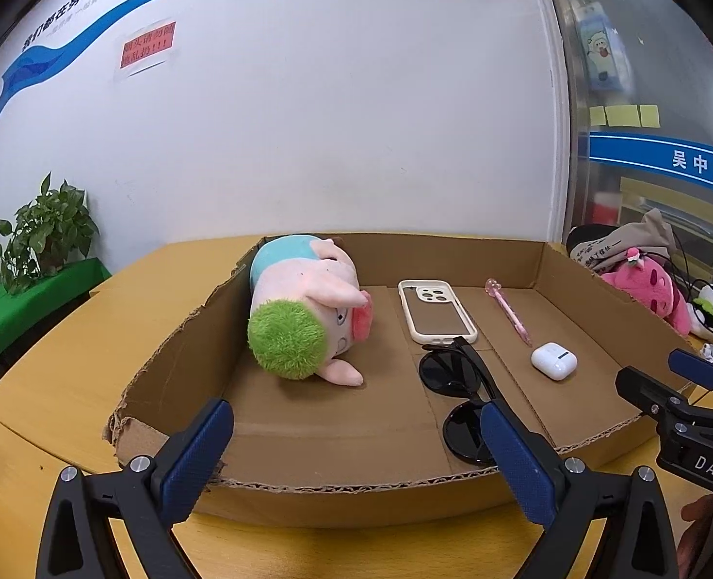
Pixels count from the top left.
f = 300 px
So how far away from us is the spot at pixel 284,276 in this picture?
228 mm
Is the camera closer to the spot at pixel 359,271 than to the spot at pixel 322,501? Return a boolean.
false
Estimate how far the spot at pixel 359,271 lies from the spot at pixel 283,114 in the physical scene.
596 mm
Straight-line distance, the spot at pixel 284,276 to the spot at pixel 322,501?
168 mm
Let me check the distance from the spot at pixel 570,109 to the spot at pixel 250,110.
1069 mm
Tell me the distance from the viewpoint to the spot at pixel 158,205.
781 mm
